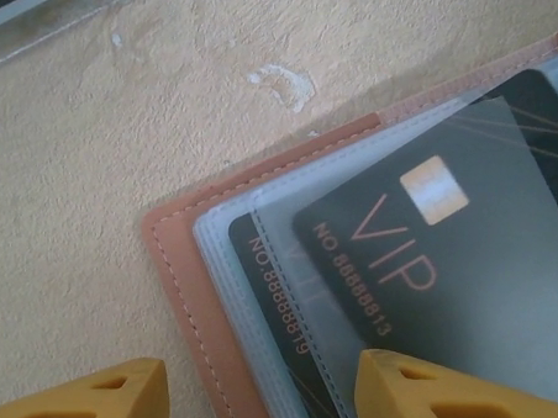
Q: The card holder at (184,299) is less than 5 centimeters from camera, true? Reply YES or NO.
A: NO
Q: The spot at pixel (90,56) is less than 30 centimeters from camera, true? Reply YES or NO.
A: YES
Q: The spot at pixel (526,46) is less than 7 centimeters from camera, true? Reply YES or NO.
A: NO
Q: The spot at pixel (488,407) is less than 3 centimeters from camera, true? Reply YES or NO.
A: NO
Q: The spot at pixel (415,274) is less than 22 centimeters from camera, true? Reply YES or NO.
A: YES
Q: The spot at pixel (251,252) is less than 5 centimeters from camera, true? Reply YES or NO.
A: NO
